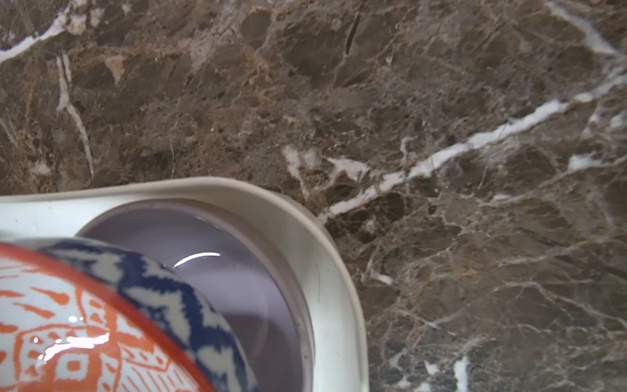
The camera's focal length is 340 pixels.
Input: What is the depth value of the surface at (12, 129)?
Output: About 194 millimeters
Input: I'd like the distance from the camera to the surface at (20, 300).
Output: About 89 millimeters
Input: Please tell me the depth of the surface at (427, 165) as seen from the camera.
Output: About 172 millimeters
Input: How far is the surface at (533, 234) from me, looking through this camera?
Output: About 169 millimeters
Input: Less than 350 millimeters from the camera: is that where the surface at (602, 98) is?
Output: Yes
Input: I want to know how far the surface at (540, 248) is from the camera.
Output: About 169 millimeters
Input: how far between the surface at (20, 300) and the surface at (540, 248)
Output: About 207 millimeters
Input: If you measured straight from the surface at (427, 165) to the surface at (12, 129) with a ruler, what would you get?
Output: About 250 millimeters
